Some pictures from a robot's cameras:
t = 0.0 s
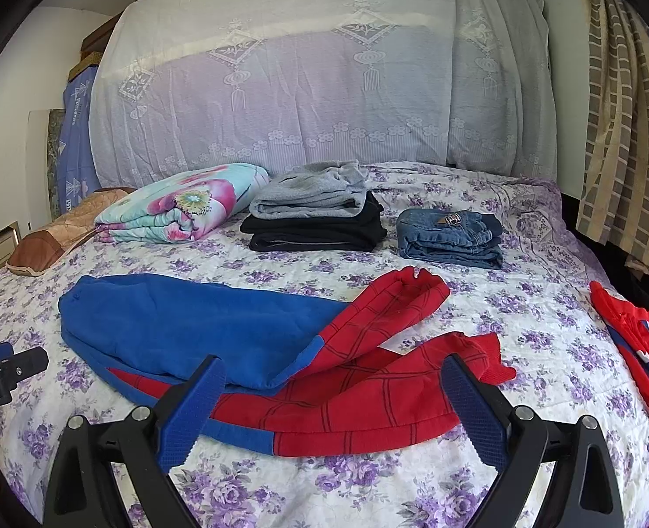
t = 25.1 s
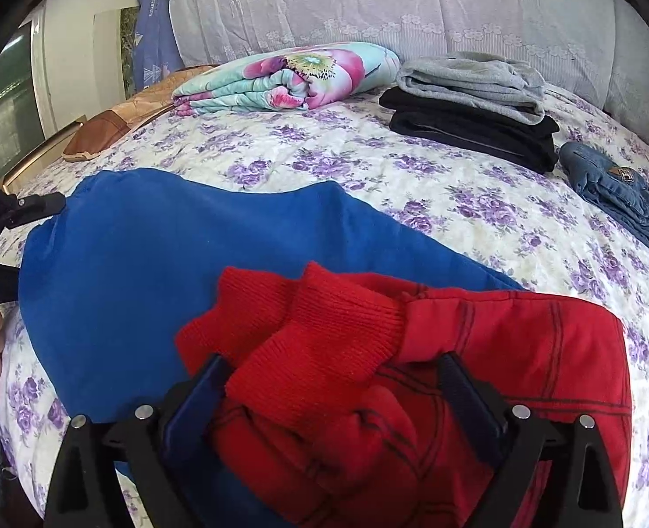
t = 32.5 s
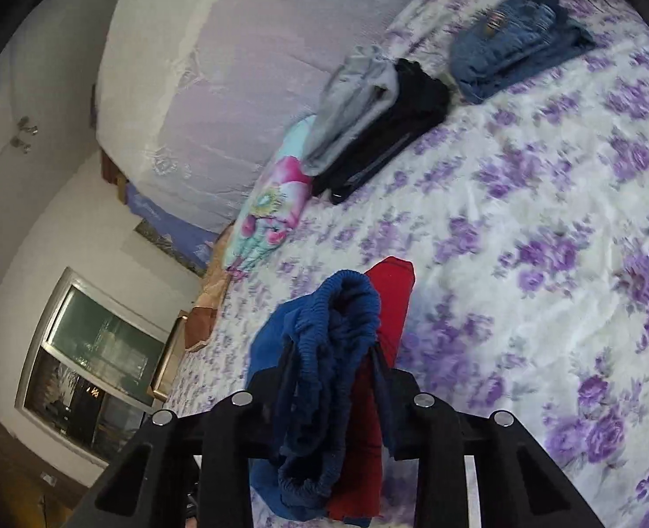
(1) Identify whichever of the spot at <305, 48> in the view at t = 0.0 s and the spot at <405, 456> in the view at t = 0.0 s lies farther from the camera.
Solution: the spot at <305, 48> in the view at t = 0.0 s
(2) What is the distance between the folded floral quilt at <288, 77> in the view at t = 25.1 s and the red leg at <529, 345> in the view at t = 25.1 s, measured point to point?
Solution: It's about 18.4 inches.
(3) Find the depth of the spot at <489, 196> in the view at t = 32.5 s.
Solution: 7.3 inches from the camera.
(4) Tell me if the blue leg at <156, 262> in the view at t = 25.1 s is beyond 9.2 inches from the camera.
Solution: nope
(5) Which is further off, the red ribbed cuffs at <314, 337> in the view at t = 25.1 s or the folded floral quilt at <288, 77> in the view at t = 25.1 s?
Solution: The folded floral quilt is farther.
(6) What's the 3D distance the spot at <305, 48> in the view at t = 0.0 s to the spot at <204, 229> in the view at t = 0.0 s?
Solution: ~26.7 inches
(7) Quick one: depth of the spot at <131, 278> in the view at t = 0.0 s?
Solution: Somewhere near 13.7 inches.
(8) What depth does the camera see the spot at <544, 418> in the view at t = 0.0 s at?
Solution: Roughly 6.2 inches.
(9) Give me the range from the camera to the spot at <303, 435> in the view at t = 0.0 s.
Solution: The depth is 6.4 inches.
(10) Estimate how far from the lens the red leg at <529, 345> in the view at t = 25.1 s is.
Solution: 3.6 inches.
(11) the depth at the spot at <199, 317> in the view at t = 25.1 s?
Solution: Roughly 4.6 inches.
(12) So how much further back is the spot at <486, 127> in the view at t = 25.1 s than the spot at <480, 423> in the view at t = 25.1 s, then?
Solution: The spot at <486, 127> in the view at t = 25.1 s sits 8.9 inches further back.
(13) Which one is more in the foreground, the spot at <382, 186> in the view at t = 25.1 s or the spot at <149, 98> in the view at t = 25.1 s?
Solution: The spot at <382, 186> in the view at t = 25.1 s is closer to the camera.
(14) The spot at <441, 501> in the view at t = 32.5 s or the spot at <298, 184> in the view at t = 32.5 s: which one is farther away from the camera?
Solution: The spot at <298, 184> in the view at t = 32.5 s lies farther out.
